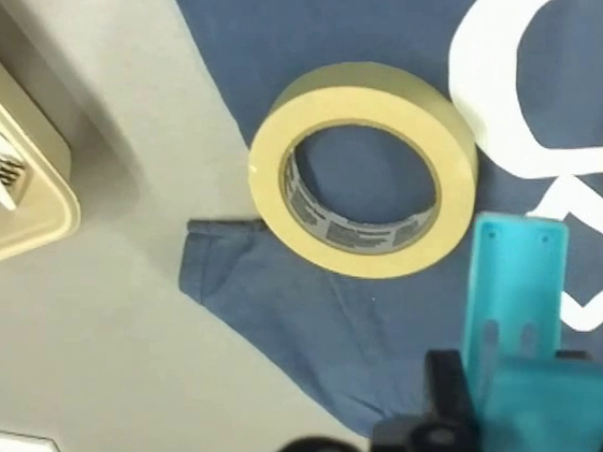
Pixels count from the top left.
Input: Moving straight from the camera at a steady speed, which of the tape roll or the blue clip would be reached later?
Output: the tape roll
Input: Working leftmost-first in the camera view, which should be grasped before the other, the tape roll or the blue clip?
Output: the tape roll
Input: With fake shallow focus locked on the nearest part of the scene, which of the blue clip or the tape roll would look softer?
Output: the tape roll
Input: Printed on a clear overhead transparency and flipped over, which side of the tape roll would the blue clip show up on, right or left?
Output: left
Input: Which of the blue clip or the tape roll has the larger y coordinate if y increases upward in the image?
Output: the tape roll
